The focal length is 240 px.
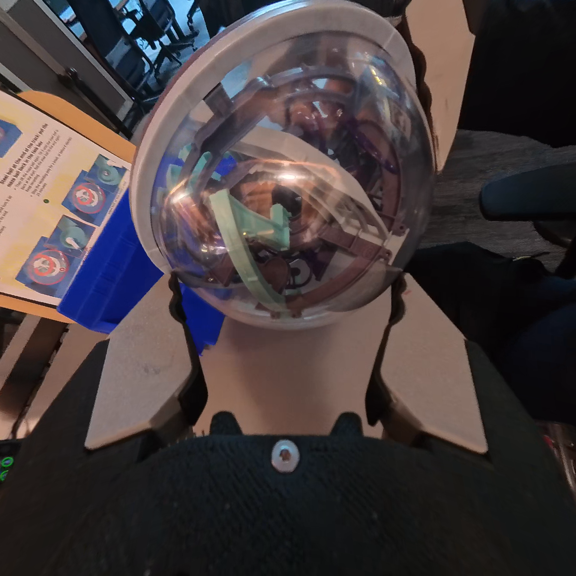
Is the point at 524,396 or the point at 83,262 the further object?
the point at 83,262

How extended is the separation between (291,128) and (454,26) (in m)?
0.112

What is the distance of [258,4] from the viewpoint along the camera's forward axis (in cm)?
149.9

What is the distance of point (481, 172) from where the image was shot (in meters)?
1.132

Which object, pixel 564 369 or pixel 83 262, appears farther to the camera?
pixel 83 262

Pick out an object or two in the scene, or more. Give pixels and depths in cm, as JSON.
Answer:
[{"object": "printed instruction sheet", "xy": [46, 187], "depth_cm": 37.5}, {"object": "blue bin", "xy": [124, 280], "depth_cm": 40.7}, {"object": "maze ball", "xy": [280, 174], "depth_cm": 8.8}]

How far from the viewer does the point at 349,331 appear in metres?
0.290

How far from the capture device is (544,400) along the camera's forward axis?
271 mm

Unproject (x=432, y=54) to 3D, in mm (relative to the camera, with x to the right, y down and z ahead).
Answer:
(72, -116, 120)

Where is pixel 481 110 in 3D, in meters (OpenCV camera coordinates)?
(0.194, -0.178, 0.243)

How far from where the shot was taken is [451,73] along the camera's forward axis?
117 millimetres

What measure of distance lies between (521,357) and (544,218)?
0.194 metres

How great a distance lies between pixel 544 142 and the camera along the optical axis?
27.1 centimetres

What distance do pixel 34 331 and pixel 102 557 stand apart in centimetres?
69.3

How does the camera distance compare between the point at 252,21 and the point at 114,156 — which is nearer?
the point at 252,21

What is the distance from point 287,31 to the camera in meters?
0.076

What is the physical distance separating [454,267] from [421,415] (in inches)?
17.64

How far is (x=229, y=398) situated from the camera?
0.307 metres
